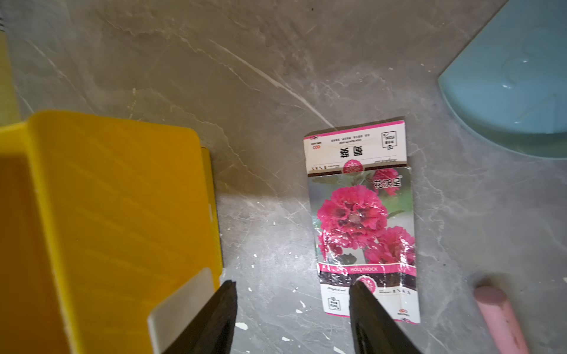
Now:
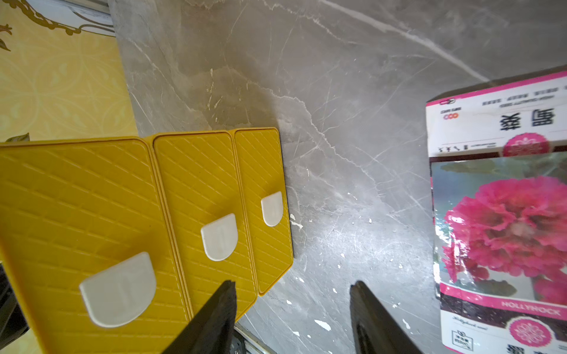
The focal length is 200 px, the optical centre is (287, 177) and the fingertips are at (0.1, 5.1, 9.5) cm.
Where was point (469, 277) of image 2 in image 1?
[333, 255]
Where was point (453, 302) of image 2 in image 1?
[326, 276]
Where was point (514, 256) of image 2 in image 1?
[353, 236]
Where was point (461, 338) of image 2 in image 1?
[333, 302]
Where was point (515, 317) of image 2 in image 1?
[358, 277]
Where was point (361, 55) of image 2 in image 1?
[263, 99]
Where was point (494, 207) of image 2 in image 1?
[340, 205]
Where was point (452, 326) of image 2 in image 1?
[327, 294]
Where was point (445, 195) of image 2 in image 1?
[316, 199]
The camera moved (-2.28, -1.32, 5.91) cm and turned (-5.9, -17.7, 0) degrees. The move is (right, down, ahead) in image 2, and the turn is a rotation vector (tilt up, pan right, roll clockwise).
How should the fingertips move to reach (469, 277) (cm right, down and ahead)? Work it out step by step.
In image 1: (333, 255)
Lens distortion: small
Corrected for the turn = (333, 255) rotated by (5.9, 17.7, 0) degrees = (402, 240)
Disparity in x = 402 − 469 = -67 px
Pixels from centre = 402 − 287 = 115 px
Depth = (focal length × move right − pixels from centre × move ahead) ÷ disparity = (200 × (-2.28) − 115 × 5.91) ÷ (-67) = (-456 − 679.65) ÷ (-67) = -1135.65 ÷ (-67) = 17.0 cm
Right of the camera ≈ 15.6 cm
Down from the camera ≈ 8.0 cm
From the fingertips = (right, down, depth) − fingertips = (15.6, 8.0, 17.0) − (0.1, 5.1, 9.5) = (15.5, 2.9, 7.5) cm
If I closed now, would that point be between the fingertips? no
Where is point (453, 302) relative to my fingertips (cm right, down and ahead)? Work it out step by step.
In image 1: (326, 276)
Lens distortion: small
Corrected for the turn = (326, 276) rotated by (5.9, 17.7, 0) degrees = (393, 261)
Disparity in x = 393 − 453 = -60 px
Pixels from centre = 393 − 287 = 106 px
Depth = (focal length × move right − pixels from centre × move ahead) ÷ disparity = (200 × (-2.28) − 106 × 5.91) ÷ (-60) = (-456 − 626.46) ÷ (-60) = -1082.46 ÷ (-60) = 18.0 cm
Right of the camera ≈ 15.0 cm
Down from the camera ≈ 10.5 cm
From the fingertips = (right, down, depth) − fingertips = (15.0, 10.5, 18.0) − (0.1, 5.1, 9.5) = (14.9, 5.4, 8.5) cm
If I closed now, would that point be between the fingertips? no
